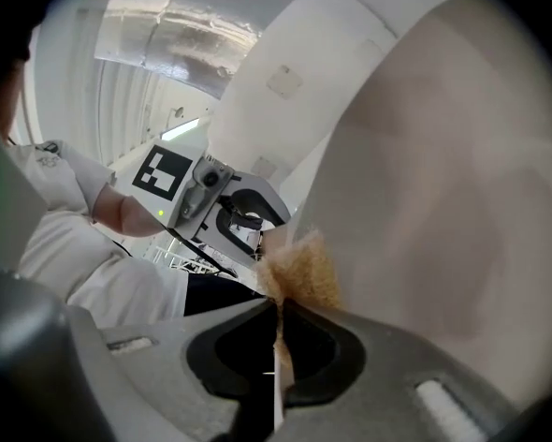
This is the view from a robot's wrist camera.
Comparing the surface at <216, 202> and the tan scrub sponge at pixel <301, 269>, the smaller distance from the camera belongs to the tan scrub sponge at pixel <301, 269>.
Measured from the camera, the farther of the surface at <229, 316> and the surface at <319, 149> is the surface at <319, 149>.
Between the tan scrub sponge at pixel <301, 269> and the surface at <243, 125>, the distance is 0.338 meters.
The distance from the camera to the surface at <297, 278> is 0.109 meters.
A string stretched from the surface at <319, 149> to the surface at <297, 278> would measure 0.253 meters.
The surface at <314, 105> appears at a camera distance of 0.247 meters.
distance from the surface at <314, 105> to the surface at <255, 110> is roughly 0.128 meters
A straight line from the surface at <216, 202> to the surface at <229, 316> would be 0.134 meters long.
